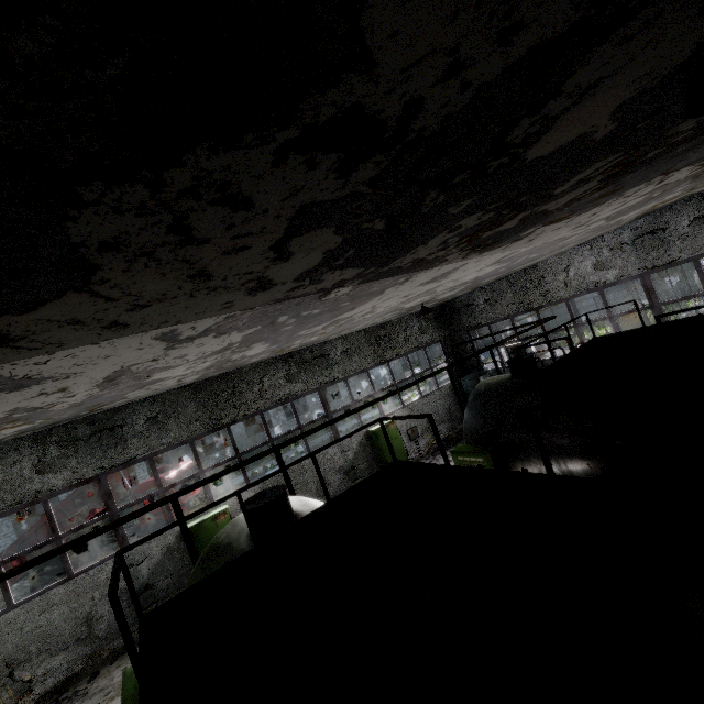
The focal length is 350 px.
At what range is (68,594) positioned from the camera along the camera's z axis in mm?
9883

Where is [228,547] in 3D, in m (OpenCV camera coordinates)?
(-1.98, 3.13, 5.64)

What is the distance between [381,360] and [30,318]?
1493 cm

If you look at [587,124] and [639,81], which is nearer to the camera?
[639,81]

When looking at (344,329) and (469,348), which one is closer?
(344,329)

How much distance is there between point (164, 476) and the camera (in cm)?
1622

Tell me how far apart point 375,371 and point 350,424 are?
1329cm

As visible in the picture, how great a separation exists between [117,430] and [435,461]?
496 inches

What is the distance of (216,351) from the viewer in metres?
7.49

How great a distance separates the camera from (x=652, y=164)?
5004mm

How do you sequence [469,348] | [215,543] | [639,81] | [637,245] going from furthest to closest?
[469,348], [637,245], [215,543], [639,81]

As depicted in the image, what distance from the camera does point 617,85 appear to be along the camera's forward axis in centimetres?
238

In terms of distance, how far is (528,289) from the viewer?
52.1ft

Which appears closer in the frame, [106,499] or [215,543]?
[215,543]

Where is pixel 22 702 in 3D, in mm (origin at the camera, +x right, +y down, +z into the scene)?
(-8467, 9004, 9047)

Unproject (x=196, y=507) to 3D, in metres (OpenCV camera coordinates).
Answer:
(-7.34, 7.34, 16.61)

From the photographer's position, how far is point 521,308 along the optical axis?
16359 mm

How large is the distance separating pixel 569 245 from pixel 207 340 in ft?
42.3

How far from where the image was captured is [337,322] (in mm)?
10367

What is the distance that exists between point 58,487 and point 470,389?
1684 centimetres

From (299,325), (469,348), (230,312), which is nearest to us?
(230,312)

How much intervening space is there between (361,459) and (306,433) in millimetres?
8101

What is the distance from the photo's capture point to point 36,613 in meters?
9.49
